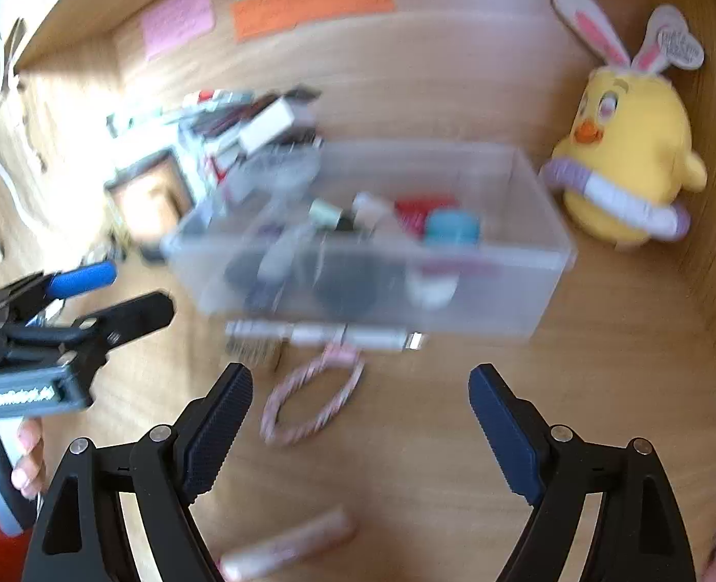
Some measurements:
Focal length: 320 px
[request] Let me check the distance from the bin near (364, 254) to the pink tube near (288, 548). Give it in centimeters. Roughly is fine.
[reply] approximately 16 cm
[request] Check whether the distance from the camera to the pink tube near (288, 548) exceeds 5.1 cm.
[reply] yes
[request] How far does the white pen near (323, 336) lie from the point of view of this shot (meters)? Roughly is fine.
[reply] approximately 0.20 m
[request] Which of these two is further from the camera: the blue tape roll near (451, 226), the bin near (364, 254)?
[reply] the blue tape roll
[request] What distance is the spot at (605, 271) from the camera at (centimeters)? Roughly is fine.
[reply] approximately 22 cm
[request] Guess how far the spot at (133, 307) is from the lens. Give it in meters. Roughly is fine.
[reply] approximately 0.12 m
